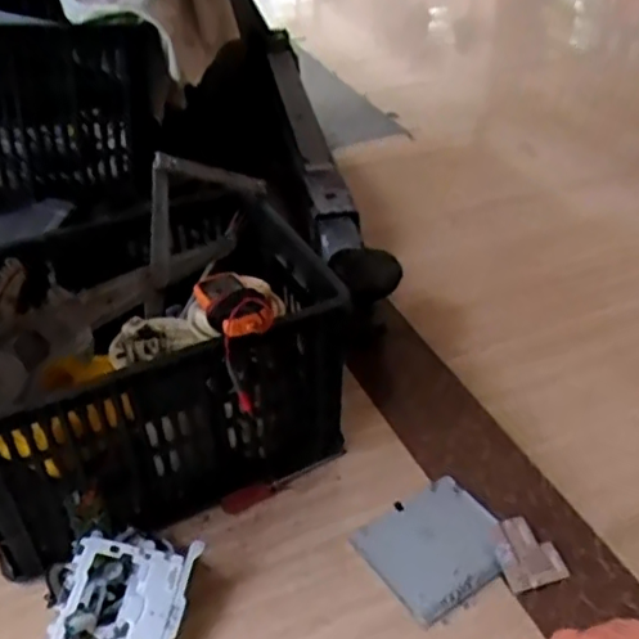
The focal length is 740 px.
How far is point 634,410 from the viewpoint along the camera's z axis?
3.947 ft

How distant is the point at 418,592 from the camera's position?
0.91 m

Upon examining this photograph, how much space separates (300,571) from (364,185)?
102.0cm

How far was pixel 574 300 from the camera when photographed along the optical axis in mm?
1409

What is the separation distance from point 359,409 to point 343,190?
48.3 cm

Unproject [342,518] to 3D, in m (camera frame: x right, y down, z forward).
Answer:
(0.031, 0.270, 0.994)

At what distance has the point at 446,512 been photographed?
995mm

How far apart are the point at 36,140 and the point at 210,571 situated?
2.260 ft

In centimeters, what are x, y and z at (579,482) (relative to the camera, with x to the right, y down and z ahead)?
(37.7, 23.7, 106.5)

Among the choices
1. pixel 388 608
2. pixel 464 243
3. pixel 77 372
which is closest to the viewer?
pixel 388 608

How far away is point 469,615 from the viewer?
0.88m

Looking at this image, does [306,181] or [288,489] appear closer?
[288,489]

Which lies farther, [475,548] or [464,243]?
[464,243]

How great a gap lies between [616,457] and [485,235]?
1.971 feet

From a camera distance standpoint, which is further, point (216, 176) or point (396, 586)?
point (216, 176)

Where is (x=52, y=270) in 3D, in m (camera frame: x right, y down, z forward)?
(-0.397, -0.072, 1.100)

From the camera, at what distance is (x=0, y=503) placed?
82.9 centimetres

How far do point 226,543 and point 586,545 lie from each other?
1.542ft

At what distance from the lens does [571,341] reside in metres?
1.31

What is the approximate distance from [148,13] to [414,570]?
0.86 metres

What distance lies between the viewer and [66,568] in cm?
87.1

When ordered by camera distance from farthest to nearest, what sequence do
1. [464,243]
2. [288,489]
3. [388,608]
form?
[464,243] → [288,489] → [388,608]

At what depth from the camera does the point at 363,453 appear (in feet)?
3.56
